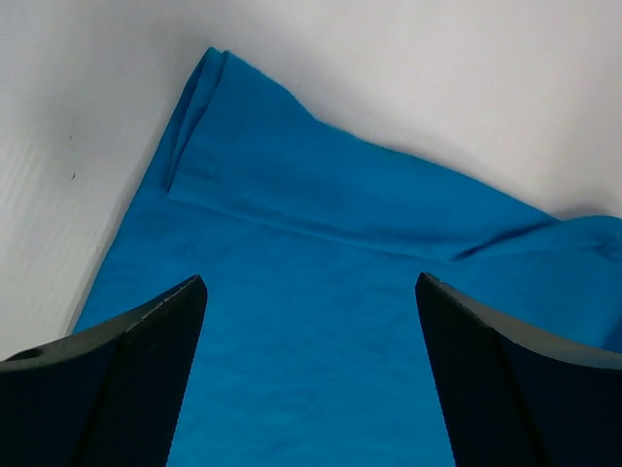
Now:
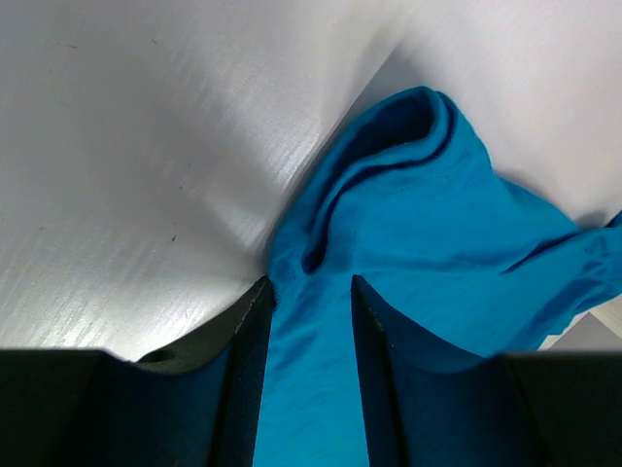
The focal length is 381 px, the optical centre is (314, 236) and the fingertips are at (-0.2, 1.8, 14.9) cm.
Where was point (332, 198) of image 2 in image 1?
[182, 144]
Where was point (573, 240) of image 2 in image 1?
[549, 229]
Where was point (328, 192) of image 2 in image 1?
[176, 142]
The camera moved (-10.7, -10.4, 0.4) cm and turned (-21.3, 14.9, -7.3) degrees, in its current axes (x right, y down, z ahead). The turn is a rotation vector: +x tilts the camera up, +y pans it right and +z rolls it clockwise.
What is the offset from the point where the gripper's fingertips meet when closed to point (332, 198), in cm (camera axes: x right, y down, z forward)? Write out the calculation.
Same point in image 1: (182, 144)
Lens distortion: small
With the camera's turn undone = (182, 144) rotated by (21.3, -14.9, 7.3) degrees = (40, -93)
Shift in x = 40 - 332 = -292 px
Pixels from centre = 40 - 314 = -274 px
Depth = (focal length * move right - pixels from centre * move ahead) / shift = (381 * (-10.7) - (-274) * 0.4) / (-292) = (-4076.7 - (-109.6)) / (-292) = -3967.1 / (-292) = 13.6 cm
Right of the camera = (x - centre x) * depth / focal length = (332 - 314) * 13.6 / 381 = 0.6 cm
Down from the camera = (y - centre y) * depth / focal length = (198 - 236) * 13.6 / 381 = -1.4 cm
Offset = (right, down, depth) - fingertips = (0.6, -1.4, 13.6) - (-0.2, 1.8, 14.9) = (0.8, -3.2, -1.3) cm
Between the fingers? no
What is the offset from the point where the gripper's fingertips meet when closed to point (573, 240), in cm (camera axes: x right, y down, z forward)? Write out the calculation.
Same point in image 1: (549, 229)
Lens distortion: small
With the camera's turn undone = (549, 229) rotated by (21.3, -14.9, 7.3) degrees = (446, 112)
Shift in y = 112 - 240 = -128 px
Pixels from centre = 112 - 236 = -124 px
Depth = (focal length * move down - pixels from centre * move ahead) / shift = (381 * (-10.4) - (-124) * 0.4) / (-128) = (-3962.4 - (-49.6)) / (-128) = -3912.8 / (-128) = 30.6 cm
Right of the camera ~ 21.1 cm
Down from the camera ~ 0.3 cm
Offset = (right, down, depth) - fingertips = (21.1, 0.3, 30.6) - (-0.2, 1.8, 14.9) = (21.3, -1.5, 15.7) cm
Between the fingers? no
